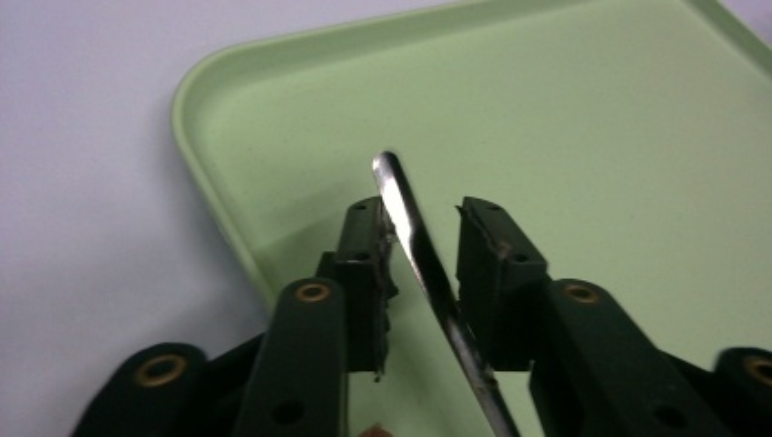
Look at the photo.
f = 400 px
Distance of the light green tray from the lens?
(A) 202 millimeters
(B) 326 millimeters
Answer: A
